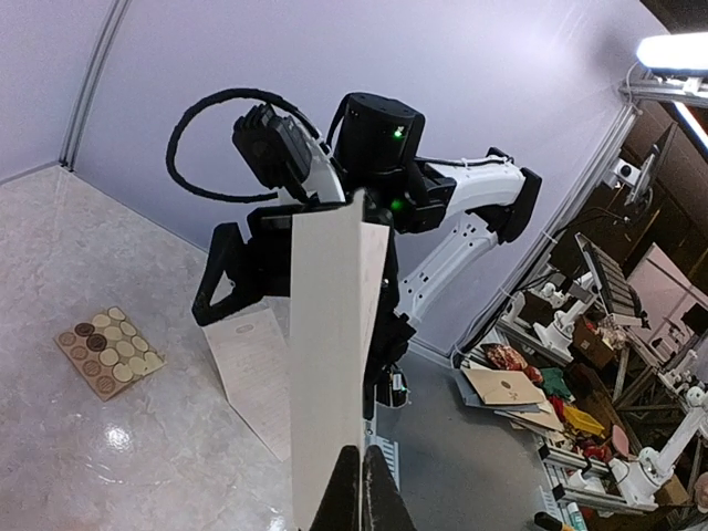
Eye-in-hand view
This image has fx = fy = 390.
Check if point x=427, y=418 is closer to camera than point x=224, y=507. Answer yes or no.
no
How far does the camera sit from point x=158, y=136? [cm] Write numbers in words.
seventy-two centimetres
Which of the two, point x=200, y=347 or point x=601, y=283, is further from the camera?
point x=601, y=283
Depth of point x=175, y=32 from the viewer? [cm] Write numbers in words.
sixty-three centimetres
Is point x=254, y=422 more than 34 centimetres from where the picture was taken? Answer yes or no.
yes
